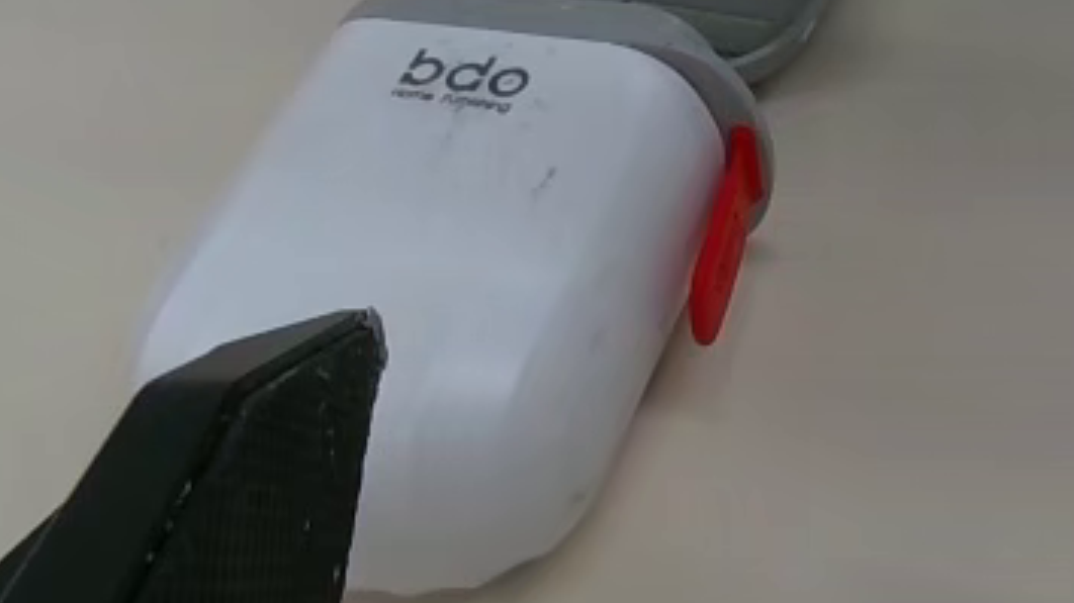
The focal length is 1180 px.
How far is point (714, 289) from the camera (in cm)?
17.2
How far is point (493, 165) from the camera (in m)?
0.163
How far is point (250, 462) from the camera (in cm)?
7.3
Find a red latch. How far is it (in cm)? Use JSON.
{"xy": [735, 210], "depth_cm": 17.7}
